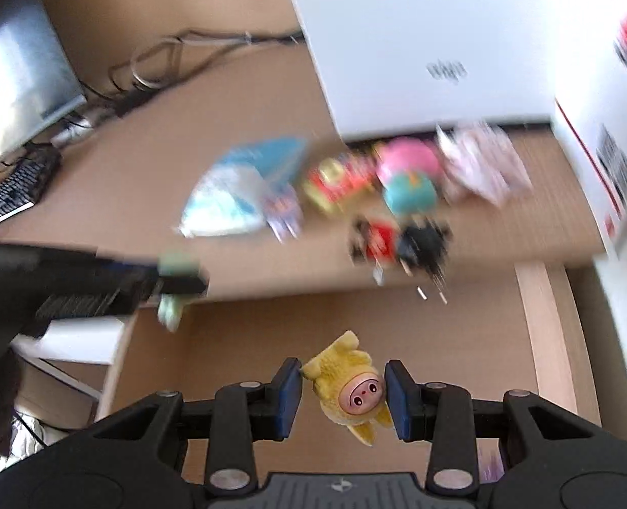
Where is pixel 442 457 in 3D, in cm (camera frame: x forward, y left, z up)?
(6.1, -2.3, -3.7)

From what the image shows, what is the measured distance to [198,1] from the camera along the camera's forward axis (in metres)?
0.586

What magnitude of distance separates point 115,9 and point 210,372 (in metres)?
0.712

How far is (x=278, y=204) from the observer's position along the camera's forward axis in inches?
12.52

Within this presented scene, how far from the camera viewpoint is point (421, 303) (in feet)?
1.239

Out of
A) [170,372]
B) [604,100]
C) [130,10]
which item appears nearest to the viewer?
[604,100]

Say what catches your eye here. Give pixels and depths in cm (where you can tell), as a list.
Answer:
- purple toy (489, 464)
- open wooden drawer (548, 342)
- blue-white packet (240, 184): 30.7 cm
- green bear (168, 311)
- white box (411, 28): 25.5 cm
- monitor (6, 74)

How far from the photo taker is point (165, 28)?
2.065ft

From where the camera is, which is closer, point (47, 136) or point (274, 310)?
point (274, 310)

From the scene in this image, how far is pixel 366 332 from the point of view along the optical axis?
0.381m

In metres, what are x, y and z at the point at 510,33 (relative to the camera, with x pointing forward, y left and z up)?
(0.233, -0.144, 0.172)

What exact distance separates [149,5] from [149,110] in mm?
220

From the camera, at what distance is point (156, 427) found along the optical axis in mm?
71

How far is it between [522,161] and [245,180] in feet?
0.745

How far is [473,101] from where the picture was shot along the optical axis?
0.954ft

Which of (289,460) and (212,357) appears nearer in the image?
(289,460)

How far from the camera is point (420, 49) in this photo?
26.8 centimetres

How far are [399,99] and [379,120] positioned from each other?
0.029 m
